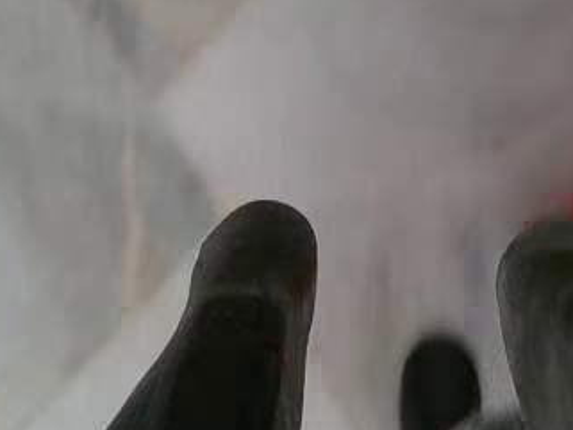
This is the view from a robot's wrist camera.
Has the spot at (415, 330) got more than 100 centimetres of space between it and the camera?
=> no
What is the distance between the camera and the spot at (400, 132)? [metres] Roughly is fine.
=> ~0.66 metres
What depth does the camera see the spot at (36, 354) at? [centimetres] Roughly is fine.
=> ~68 centimetres
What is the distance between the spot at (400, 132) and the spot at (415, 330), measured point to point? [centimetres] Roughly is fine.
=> ~18 centimetres
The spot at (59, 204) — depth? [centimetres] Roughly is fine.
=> ~69 centimetres
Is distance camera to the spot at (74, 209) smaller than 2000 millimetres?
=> yes
